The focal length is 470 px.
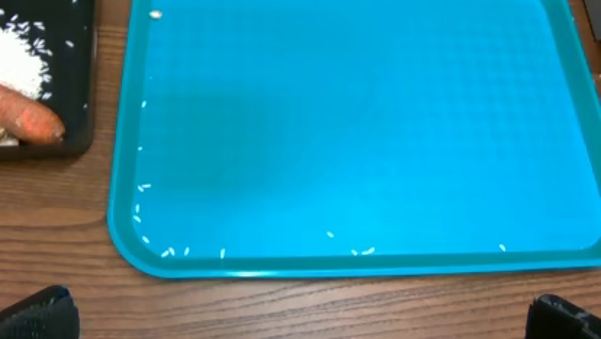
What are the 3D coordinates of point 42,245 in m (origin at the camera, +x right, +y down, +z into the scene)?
(-0.180, 0.052, 0.331)

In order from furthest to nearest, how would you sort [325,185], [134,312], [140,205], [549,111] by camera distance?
[549,111] > [325,185] > [140,205] > [134,312]

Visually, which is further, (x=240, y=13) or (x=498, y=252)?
(x=240, y=13)

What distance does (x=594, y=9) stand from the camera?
0.466 metres

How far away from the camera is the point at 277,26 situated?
415 mm

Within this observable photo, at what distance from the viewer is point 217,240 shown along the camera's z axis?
0.346 m

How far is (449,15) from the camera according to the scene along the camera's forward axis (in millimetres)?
447

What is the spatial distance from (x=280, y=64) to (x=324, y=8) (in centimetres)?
7.6

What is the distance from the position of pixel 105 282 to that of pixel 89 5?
234mm

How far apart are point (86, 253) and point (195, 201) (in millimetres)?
82

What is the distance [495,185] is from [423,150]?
67 millimetres

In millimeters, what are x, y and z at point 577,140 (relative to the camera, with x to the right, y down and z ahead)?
(248, -26, 417)

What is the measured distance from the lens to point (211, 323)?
329 millimetres

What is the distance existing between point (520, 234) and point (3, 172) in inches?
15.68

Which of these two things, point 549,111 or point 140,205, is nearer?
point 140,205

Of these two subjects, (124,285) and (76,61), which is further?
(76,61)

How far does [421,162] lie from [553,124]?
0.136m

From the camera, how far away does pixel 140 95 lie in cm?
37.3

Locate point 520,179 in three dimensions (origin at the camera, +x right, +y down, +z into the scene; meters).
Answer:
(0.186, 0.008, 0.397)

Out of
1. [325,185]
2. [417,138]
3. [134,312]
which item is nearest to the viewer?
[134,312]

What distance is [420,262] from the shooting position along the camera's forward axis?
35.7 centimetres

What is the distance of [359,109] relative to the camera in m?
0.398

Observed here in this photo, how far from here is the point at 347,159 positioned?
1.251 ft
